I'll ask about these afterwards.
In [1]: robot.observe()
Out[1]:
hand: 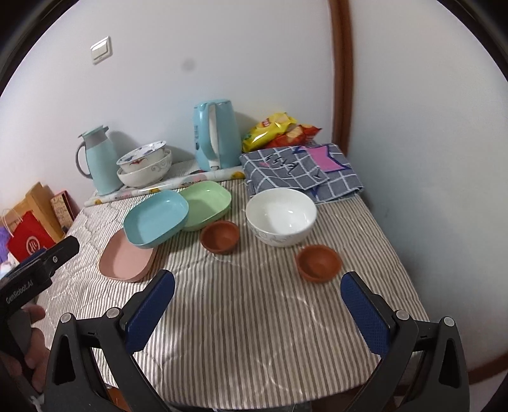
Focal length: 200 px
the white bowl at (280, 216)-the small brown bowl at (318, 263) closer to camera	small brown bowl
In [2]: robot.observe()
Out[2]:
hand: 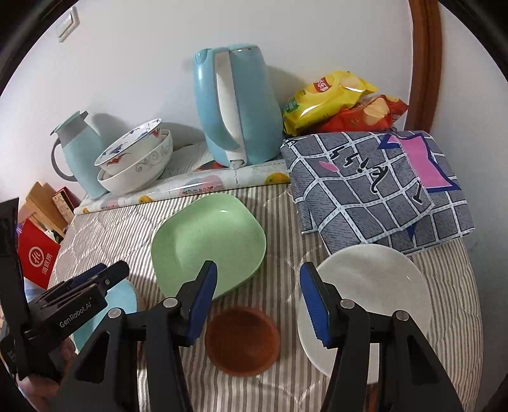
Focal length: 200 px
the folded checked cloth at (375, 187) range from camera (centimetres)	21
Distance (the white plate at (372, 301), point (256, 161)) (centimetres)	26
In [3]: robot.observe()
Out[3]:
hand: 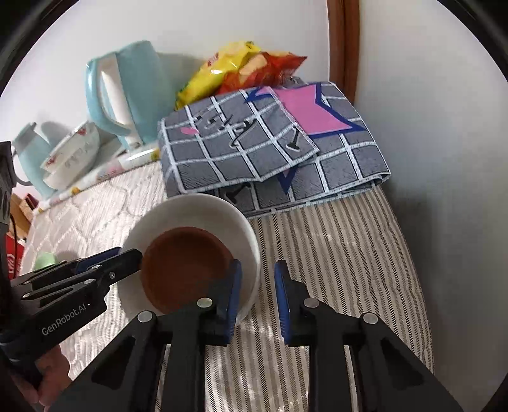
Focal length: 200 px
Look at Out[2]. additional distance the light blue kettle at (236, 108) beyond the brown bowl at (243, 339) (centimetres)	8
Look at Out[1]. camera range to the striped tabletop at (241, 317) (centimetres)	25
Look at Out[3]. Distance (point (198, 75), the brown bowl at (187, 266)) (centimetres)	34
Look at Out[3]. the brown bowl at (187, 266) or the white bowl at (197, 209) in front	brown bowl
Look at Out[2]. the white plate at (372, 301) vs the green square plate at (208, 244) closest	white plate
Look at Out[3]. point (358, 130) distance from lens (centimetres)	19
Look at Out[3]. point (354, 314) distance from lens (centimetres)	14
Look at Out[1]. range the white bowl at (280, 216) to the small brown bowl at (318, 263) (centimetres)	12
